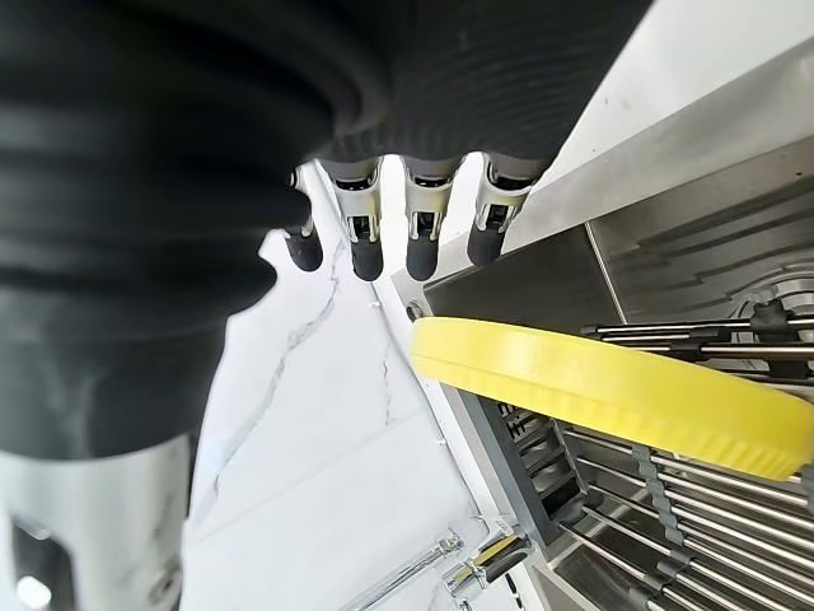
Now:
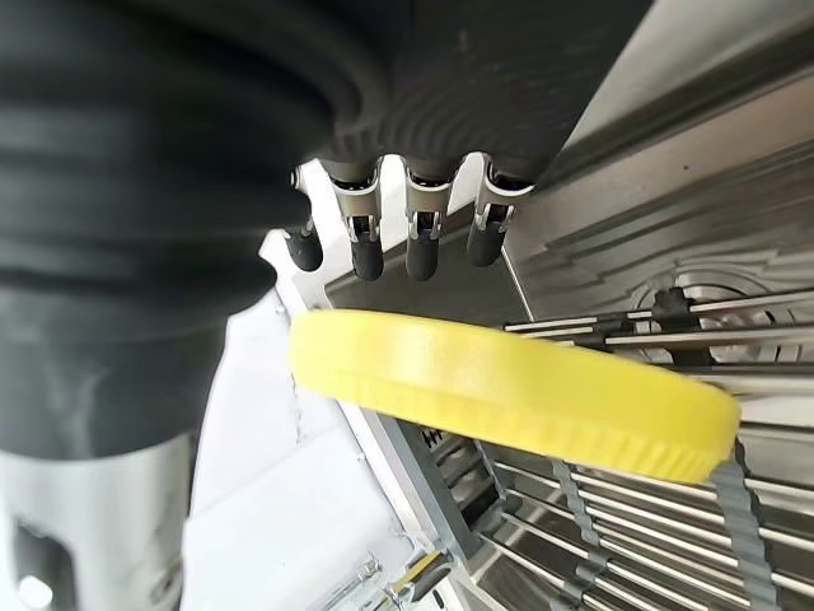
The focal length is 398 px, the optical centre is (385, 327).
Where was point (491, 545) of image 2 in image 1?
[571, 535]
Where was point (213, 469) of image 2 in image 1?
[314, 440]
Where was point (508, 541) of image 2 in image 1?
[588, 533]
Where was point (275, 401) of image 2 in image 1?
[367, 386]
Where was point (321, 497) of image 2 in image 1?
[404, 475]
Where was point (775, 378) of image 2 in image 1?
out of view
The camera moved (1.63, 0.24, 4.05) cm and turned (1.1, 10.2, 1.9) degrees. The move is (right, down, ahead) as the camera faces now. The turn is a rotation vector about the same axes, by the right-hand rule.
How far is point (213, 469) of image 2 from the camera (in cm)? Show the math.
Same point in image 1: (314, 440)
Lens distortion: small
Without the rotation = (314, 440) rotated by (-1.1, -10.2, -1.9) degrees = (241, 458)
Shift in x = 241 - 213 = 28 px
Pixels from centre = 241 - 385 = -144 px
Depth = (focal length * move right - pixels from centre * move ahead) / shift = (398 * 1.63 - (-144) * 4.05) / 28 = (648.74 - (-583.2)) / 28 = 1231.94 / 28 = 44.0 cm
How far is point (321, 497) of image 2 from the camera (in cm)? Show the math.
Same point in image 1: (404, 475)
Lens distortion: small
Without the rotation = (404, 475) rotated by (-1.1, -10.2, -1.9) degrees = (338, 485)
Shift in x = 338 - 321 = 17 px
Pixels from centre = 338 - 385 = -47 px
Depth = (focal length * move right - pixels from centre * move ahead) / shift = (398 * 1.63 - (-47) * 4.05) / 17 = (648.74 - (-190.35)) / 17 = 839.09 / 17 = 49.4 cm
